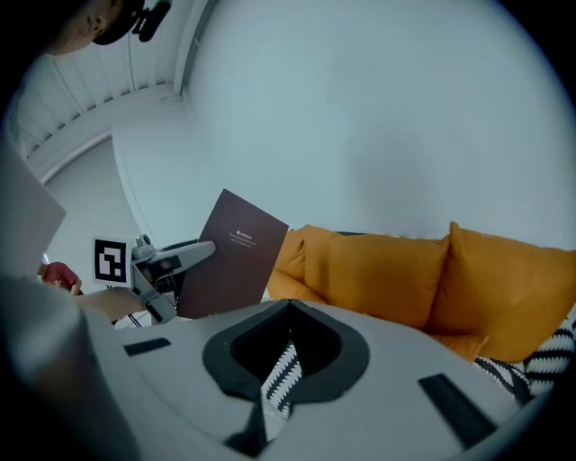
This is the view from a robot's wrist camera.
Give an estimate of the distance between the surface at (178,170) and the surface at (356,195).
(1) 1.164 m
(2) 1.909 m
(2)

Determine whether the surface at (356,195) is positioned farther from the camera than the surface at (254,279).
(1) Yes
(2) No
(1)

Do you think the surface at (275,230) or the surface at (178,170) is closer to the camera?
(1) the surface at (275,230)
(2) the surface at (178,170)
(1)

